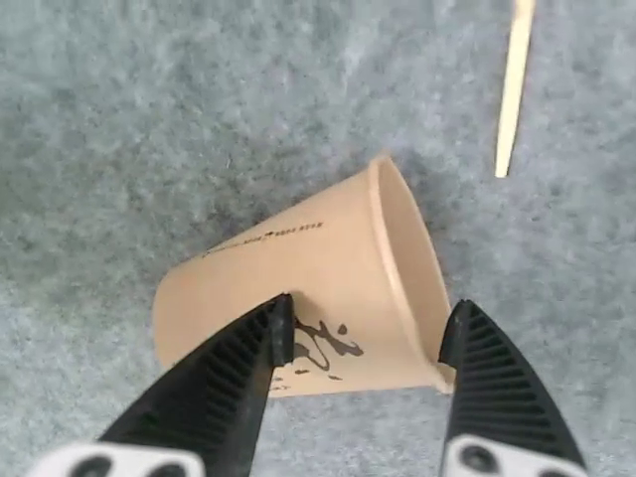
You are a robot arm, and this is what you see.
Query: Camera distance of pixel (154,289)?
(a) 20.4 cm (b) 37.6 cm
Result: a
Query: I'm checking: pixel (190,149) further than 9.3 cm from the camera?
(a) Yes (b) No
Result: a
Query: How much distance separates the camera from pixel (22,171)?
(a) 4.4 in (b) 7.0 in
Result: b
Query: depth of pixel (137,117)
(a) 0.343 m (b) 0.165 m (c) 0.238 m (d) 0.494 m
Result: b
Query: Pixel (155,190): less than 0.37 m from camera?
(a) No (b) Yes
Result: b
